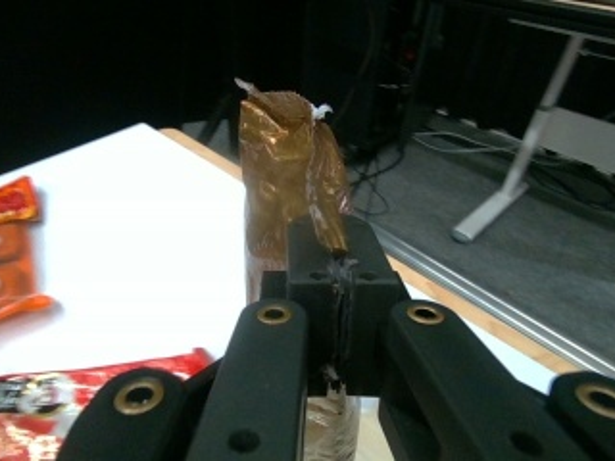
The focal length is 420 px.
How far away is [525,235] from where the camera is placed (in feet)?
5.20

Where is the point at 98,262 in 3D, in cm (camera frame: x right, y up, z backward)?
(-24.6, -3.7, -47.8)

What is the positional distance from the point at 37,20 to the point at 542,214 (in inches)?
71.55

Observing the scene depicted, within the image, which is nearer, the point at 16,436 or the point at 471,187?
the point at 16,436

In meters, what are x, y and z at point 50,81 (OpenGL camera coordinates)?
(-0.732, 0.425, -1.143)

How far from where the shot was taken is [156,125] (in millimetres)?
1541

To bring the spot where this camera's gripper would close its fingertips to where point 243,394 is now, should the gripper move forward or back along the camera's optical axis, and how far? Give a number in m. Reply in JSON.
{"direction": "back", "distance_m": 0.058}

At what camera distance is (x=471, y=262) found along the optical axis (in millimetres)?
1461

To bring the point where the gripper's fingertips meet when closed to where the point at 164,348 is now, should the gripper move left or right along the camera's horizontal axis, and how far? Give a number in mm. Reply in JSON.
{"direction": "left", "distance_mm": 142}

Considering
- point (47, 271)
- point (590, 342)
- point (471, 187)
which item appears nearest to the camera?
point (47, 271)

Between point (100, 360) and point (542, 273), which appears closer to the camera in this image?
point (100, 360)

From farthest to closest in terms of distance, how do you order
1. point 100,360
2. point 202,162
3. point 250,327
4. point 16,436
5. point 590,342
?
1. point 590,342
2. point 202,162
3. point 100,360
4. point 16,436
5. point 250,327

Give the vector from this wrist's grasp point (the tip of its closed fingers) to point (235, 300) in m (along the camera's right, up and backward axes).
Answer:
(-0.081, -0.069, -0.336)

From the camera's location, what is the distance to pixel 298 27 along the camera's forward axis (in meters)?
1.48

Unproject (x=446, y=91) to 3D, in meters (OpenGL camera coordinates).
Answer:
(0.710, 0.715, -2.178)

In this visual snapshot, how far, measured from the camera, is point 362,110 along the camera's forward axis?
1667 mm

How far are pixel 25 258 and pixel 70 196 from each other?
0.432 ft

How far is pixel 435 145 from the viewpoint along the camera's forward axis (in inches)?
80.80

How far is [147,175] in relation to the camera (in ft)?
2.03

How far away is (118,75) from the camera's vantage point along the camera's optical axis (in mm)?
1322

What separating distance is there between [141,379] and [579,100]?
1963 millimetres

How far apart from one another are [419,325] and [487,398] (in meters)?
0.02

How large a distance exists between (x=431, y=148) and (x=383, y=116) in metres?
0.32

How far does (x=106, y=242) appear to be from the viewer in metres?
0.50

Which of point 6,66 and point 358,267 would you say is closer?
point 358,267

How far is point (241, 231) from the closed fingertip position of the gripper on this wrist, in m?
0.43

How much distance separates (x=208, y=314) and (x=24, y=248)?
0.791 feet
